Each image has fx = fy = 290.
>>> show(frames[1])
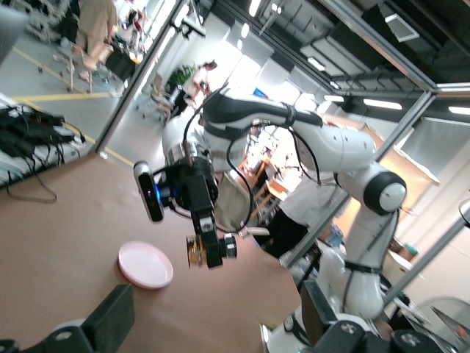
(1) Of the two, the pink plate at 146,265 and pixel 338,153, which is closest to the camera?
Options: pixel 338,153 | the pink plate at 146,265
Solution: pixel 338,153
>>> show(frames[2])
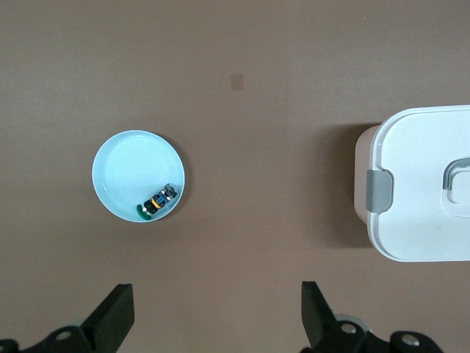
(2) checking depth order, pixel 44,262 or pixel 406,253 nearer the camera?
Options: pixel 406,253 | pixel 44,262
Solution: pixel 406,253
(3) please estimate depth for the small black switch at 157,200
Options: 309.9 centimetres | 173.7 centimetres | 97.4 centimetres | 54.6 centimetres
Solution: 54.6 centimetres
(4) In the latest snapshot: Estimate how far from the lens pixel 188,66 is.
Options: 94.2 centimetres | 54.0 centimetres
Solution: 54.0 centimetres
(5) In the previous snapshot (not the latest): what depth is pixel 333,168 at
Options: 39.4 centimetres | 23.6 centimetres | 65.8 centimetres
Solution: 65.8 centimetres
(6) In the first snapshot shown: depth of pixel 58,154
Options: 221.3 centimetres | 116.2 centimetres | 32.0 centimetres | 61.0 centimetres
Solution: 116.2 centimetres
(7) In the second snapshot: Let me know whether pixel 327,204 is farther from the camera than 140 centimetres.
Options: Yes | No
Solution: No
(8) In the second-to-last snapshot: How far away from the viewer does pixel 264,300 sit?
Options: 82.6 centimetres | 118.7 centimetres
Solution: 118.7 centimetres
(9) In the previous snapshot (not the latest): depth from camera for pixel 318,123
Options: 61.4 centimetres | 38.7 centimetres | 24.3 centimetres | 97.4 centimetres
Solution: 61.4 centimetres
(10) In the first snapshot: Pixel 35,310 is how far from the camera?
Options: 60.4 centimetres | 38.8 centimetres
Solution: 60.4 centimetres
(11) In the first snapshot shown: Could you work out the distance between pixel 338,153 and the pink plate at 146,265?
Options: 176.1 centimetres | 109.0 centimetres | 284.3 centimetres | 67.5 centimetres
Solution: 67.5 centimetres
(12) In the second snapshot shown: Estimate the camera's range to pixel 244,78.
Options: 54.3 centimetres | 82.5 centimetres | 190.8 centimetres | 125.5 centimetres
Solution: 54.3 centimetres
